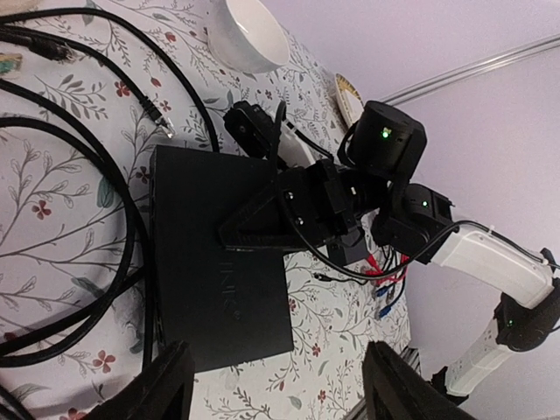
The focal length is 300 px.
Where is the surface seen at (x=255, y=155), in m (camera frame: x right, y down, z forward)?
(-0.020, -0.046, 0.269)

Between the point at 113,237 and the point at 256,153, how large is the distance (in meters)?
0.14

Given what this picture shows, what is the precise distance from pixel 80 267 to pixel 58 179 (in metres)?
0.06

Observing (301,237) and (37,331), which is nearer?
(37,331)

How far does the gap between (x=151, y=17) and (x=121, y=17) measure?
0.153ft

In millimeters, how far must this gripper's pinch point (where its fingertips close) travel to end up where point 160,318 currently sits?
114

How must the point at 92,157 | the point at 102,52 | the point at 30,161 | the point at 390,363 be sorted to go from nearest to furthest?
the point at 390,363
the point at 30,161
the point at 92,157
the point at 102,52

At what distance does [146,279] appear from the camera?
190mm

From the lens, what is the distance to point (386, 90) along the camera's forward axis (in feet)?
2.68

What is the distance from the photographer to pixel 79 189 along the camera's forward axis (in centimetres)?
17.1

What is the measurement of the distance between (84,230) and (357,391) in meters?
0.43

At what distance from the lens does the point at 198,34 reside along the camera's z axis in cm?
31.6

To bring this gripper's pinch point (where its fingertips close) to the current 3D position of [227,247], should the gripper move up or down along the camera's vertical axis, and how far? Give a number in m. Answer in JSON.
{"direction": "up", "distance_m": 0.023}

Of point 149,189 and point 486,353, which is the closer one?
point 149,189

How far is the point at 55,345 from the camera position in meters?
0.12

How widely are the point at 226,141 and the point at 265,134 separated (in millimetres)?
73

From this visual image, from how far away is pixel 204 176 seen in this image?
0.698ft

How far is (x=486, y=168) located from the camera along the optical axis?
67.0cm

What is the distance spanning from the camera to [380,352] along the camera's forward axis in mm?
81

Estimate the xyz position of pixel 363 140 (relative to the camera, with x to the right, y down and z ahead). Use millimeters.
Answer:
(82, -62, 270)

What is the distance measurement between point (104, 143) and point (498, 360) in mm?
582

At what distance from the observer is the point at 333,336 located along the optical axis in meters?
0.38

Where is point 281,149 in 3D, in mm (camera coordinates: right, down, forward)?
(3, -50, 260)

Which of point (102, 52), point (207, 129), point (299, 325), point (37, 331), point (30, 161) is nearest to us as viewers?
point (37, 331)

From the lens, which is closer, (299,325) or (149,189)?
(149,189)

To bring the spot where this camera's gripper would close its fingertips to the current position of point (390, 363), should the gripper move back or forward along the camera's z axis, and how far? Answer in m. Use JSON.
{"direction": "back", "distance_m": 0.020}

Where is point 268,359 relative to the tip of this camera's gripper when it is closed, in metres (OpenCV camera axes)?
(-0.009, 0.100, 0.175)
